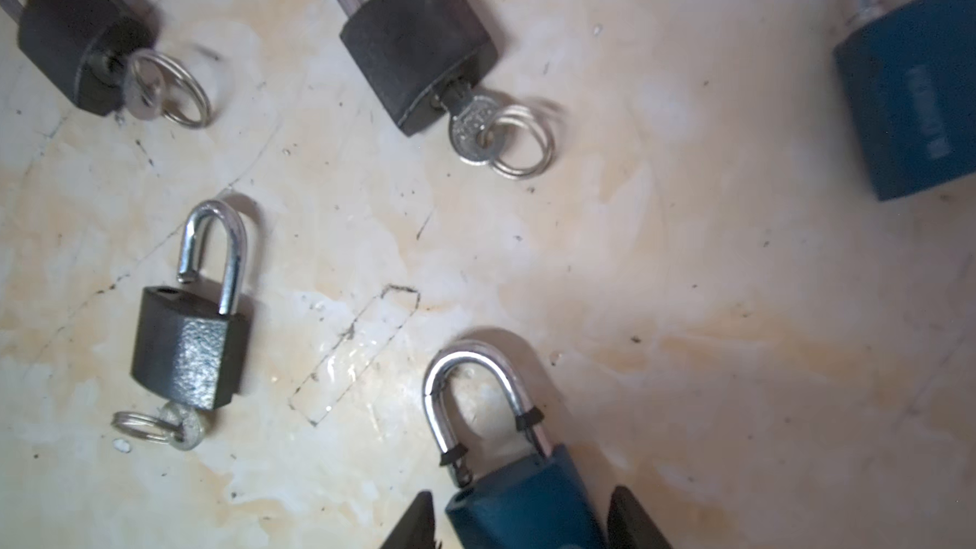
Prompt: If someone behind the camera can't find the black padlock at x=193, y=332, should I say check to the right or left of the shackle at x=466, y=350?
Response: left

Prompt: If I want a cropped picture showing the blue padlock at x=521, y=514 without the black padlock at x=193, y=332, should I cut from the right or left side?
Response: left

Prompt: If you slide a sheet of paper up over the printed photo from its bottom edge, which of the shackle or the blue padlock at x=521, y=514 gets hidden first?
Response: the blue padlock

